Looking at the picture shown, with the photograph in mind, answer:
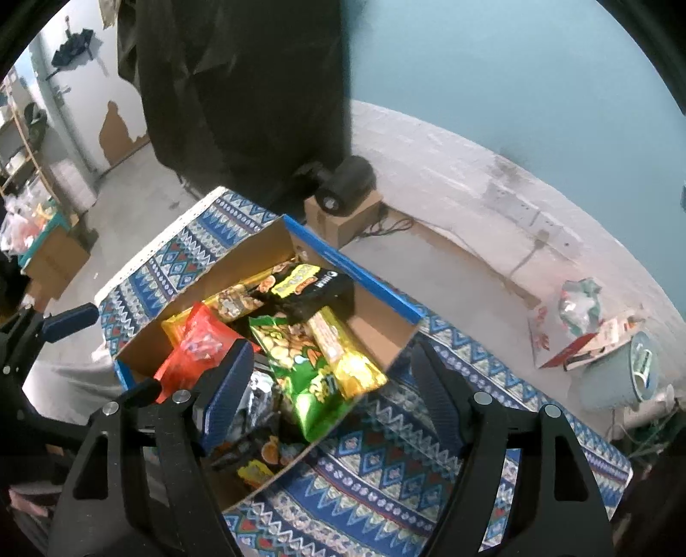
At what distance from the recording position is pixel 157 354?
29.1 cm

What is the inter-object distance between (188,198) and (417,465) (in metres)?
1.37

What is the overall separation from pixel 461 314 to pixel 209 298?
2.415 ft

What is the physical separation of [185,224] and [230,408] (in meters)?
0.53

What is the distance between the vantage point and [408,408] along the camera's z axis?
0.29m

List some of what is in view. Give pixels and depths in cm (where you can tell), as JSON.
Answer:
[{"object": "green pack", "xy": [299, 355], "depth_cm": 24.9}, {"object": "patterned tablecloth", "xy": [386, 462], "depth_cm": 25.8}, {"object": "black pack", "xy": [312, 287], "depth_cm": 30.2}, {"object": "cardboard box", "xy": [382, 330], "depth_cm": 34.7}, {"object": "pale bin", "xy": [621, 372]}, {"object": "orange-red pack", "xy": [192, 347], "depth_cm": 24.7}]

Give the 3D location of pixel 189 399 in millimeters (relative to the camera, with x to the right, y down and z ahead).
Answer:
(-46, 39, 70)

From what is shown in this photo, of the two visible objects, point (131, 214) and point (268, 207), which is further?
point (131, 214)

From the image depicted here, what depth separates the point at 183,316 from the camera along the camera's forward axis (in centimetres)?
27.7

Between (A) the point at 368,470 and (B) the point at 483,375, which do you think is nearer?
(A) the point at 368,470

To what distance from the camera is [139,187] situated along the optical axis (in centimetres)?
130.6

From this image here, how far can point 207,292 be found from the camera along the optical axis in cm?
31.3

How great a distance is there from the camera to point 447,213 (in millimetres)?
810

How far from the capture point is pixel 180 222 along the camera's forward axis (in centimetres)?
50.4

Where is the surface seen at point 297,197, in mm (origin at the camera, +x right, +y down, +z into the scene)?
(-118, -272, 865)

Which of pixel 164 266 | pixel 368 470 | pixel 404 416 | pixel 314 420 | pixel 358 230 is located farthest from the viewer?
pixel 358 230

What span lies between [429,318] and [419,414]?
0.14 m

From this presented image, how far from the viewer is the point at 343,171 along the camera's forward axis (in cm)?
83.0
